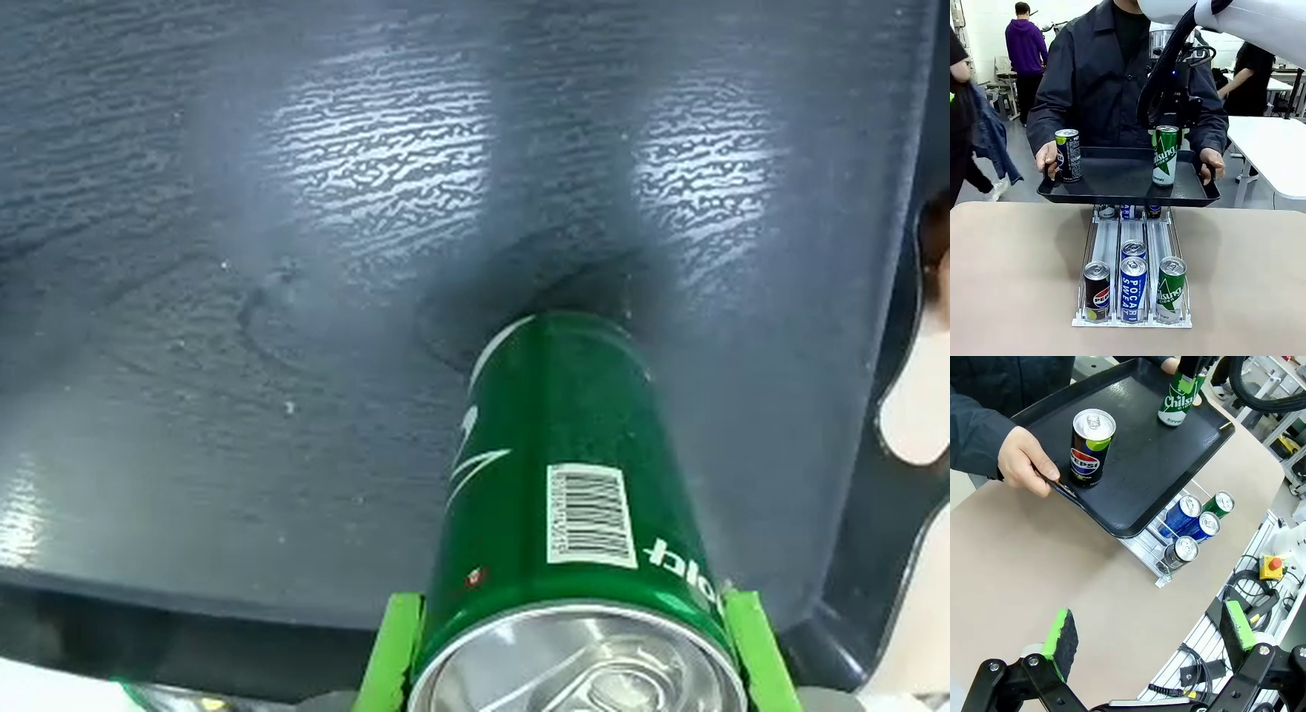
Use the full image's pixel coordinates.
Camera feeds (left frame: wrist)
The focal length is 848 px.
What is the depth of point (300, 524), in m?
0.287
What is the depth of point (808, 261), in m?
0.254
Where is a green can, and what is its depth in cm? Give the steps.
Pixel: (560, 492)
Edge pixels: (437, 574), (705, 574)
Span in pixels = 705 − 437 = 268 px
Physical span ≈ 3.9 cm
Distance from the camera = focal length × physical span ÷ span in pixels = 848 × 3.9 ÷ 268 = 12.3 cm
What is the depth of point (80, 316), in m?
0.249
